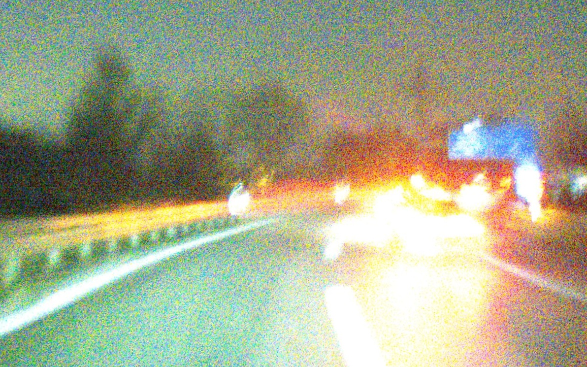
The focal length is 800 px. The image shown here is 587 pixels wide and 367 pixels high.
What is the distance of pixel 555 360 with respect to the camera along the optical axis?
7578mm

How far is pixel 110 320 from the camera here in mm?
9014

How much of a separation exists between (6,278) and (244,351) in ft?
22.6

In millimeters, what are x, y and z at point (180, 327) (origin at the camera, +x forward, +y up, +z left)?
(8765, -1520, 1245)

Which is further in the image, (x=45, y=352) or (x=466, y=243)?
(x=466, y=243)

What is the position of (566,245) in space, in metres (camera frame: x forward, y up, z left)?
(25.48, -1.87, -8.69)

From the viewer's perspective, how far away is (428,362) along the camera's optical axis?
7.31 metres

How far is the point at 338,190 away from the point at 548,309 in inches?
2157

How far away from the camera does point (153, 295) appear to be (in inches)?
447

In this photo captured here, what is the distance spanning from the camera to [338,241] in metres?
24.0

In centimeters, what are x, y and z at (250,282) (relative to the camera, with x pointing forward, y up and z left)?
(1314, -156, 70)

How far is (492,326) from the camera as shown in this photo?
9208 mm

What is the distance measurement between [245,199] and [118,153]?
6868 mm

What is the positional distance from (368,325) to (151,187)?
26664 mm

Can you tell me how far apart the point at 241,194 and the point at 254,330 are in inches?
1076

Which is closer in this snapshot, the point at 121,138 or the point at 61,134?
the point at 61,134

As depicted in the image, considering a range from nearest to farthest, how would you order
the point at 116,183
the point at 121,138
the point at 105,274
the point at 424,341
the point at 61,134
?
the point at 424,341
the point at 105,274
the point at 61,134
the point at 116,183
the point at 121,138

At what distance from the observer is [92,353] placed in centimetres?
731

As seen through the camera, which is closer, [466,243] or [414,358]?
[414,358]

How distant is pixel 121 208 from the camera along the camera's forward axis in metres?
30.4

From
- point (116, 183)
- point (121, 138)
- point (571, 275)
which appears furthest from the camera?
point (121, 138)

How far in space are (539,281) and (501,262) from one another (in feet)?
11.5

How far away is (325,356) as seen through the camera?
7.40 m
